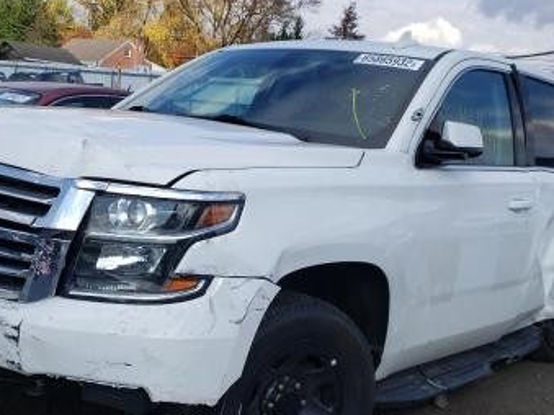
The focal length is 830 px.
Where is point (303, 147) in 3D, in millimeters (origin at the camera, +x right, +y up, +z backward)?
(96, 222, -3115)

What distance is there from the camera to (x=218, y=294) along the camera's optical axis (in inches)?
103

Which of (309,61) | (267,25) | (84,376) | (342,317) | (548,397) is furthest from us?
(267,25)

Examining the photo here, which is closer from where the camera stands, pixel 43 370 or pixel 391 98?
pixel 43 370

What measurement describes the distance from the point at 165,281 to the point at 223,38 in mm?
66044

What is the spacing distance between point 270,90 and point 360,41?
2.05 ft

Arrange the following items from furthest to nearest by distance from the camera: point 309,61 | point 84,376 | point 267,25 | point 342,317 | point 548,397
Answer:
point 267,25 → point 548,397 → point 309,61 → point 342,317 → point 84,376

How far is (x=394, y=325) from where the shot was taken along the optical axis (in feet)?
11.4

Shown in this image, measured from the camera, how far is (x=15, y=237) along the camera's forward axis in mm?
2604

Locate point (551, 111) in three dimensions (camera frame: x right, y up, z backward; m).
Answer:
(1.57, 0.55, -4.85)

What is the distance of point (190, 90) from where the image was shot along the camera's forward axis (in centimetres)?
423

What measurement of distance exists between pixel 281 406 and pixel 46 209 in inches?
44.8

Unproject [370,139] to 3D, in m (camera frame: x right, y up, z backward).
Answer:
(0.39, 0.28, -3.48)

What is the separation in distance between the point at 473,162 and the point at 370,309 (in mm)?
1002

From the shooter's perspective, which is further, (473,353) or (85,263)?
(473,353)

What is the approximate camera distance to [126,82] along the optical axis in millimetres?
41653

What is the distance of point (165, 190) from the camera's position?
257cm

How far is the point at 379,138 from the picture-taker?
3.49 metres

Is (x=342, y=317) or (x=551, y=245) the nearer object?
(x=342, y=317)

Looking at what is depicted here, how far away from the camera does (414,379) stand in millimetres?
3845

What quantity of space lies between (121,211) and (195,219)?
9.1 inches

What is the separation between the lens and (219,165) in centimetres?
271

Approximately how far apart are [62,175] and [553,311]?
322 cm
